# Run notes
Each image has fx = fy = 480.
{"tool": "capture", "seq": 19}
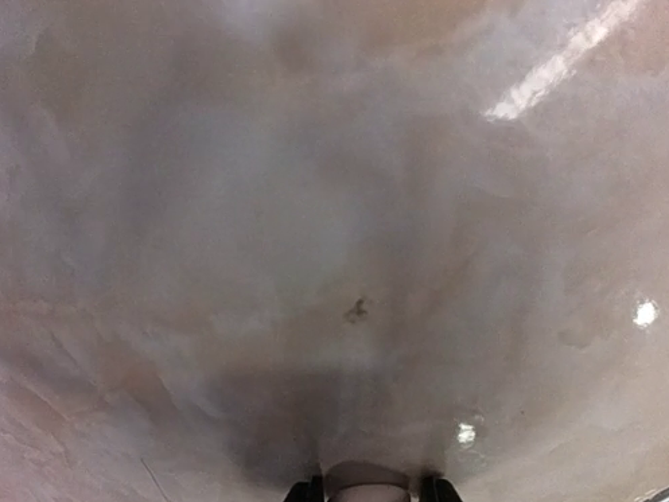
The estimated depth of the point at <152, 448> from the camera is 92 millimeters.
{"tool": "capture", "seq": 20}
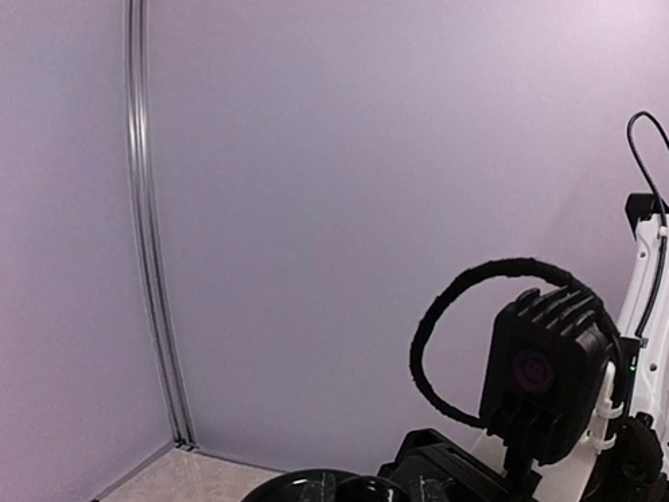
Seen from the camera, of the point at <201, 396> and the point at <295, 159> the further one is the point at <201, 396>.
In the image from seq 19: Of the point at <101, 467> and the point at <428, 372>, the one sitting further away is the point at <101, 467>.
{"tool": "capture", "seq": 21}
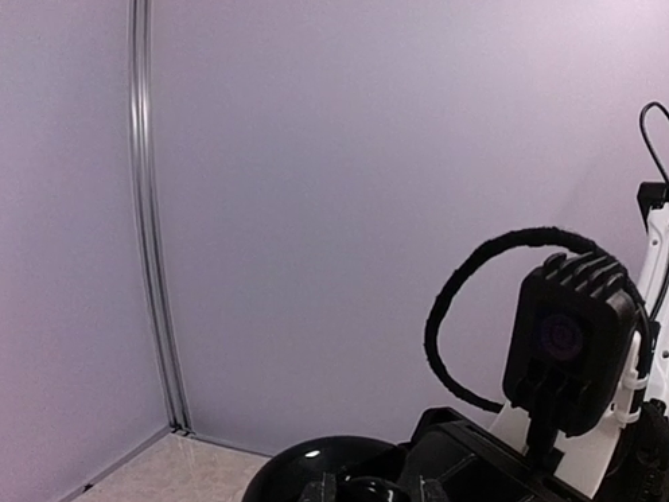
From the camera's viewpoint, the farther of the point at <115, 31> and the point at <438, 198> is the point at <115, 31>.
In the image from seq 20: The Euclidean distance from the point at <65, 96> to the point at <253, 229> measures 390 millimeters.
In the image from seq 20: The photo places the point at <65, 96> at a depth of 664 millimeters.
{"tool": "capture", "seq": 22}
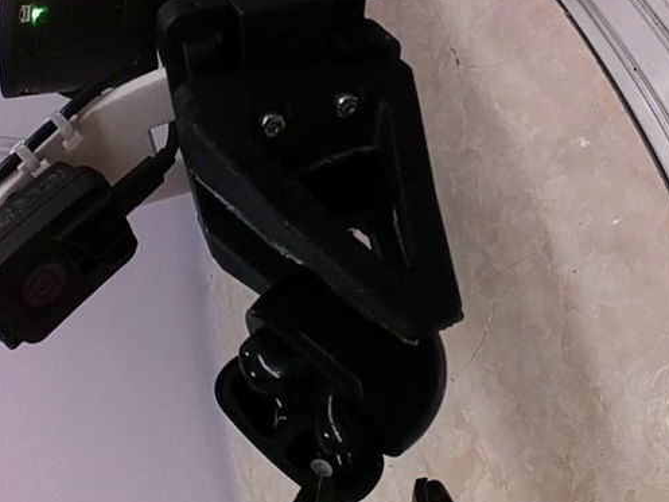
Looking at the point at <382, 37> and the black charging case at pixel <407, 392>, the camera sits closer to the black charging case at pixel <407, 392>.
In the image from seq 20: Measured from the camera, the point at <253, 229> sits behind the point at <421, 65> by 143 millimeters.
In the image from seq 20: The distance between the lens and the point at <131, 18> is 771 millimeters.
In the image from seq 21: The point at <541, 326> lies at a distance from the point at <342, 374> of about 621 millimeters.
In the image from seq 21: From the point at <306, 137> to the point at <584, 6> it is 436 millimeters.
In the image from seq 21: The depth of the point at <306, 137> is 688 millimeters.
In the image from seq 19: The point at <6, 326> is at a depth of 75 millimeters.
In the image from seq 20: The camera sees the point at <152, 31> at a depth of 781 millimeters.
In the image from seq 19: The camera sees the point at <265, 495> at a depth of 99 millimeters.
